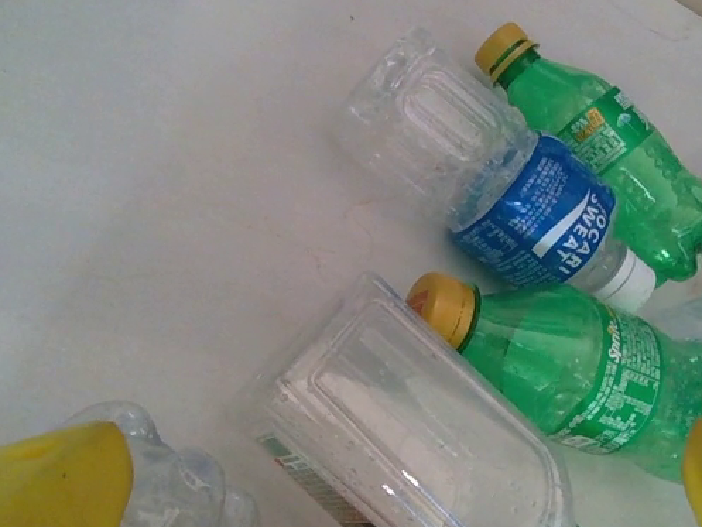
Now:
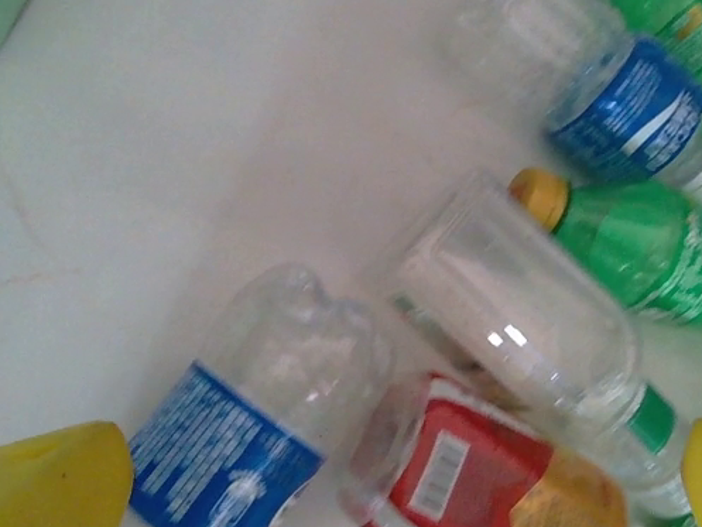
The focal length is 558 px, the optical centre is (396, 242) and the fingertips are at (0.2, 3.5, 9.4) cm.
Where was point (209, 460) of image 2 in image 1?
out of view
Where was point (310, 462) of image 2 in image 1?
out of view
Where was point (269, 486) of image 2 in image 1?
out of view
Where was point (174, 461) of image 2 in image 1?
out of view
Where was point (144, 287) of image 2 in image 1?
out of view
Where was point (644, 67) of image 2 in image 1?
[549, 165]
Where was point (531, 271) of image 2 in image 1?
[436, 398]
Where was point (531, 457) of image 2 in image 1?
out of view
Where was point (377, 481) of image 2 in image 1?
out of view
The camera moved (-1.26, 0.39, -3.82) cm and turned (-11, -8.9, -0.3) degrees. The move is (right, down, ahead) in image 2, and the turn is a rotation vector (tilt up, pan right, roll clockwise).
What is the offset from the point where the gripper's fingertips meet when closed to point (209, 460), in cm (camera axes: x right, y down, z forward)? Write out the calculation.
Match in image 1: out of view, so can't triangulate
Depth by eye ≈ 16.2 cm
Right of the camera = (x - centre x) * depth / focal length = (209 - 396) * 16.2 / 558 = -5.4 cm
Down from the camera = (y - centre y) * depth / focal length = (460 - 242) * 16.2 / 558 = 6.3 cm
Offset = (right, down, depth) - fingertips = (-5.4, 6.3, 16.2) - (0.2, 3.5, 9.4) = (-5.6, 2.8, 6.8) cm
Would closing now pinch that exact spot? no
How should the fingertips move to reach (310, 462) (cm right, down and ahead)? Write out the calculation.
Match in image 1: out of view, so can't triangulate
Depth by eye ≈ 17.5 cm
Right of the camera = (x - centre x) * depth / focal length = (310 - 396) * 17.5 / 558 = -2.7 cm
Down from the camera = (y - centre y) * depth / focal length = (462 - 242) * 17.5 / 558 = 6.9 cm
Offset = (right, down, depth) - fingertips = (-2.7, 6.9, 17.5) - (0.2, 3.5, 9.4) = (-2.9, 3.4, 8.1) cm
Would closing now pinch that exact spot? no
